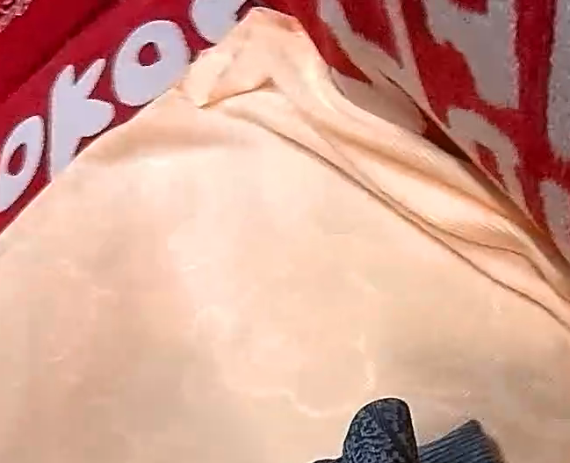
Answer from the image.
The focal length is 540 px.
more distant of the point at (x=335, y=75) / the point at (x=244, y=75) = point at (x=244, y=75)
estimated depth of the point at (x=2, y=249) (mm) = 355
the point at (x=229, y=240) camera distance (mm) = 260
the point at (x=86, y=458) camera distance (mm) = 236
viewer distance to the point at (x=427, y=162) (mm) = 206
